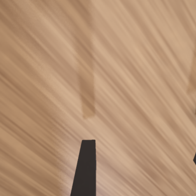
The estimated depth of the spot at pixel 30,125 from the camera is 9.2 centimetres.
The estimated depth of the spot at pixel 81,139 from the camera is 9.8 centimetres.
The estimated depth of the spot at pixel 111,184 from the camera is 11.3 centimetres.
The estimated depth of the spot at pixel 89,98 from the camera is 9.1 centimetres.
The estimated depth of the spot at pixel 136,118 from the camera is 9.8 centimetres.
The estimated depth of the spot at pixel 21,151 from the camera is 9.7 centimetres.
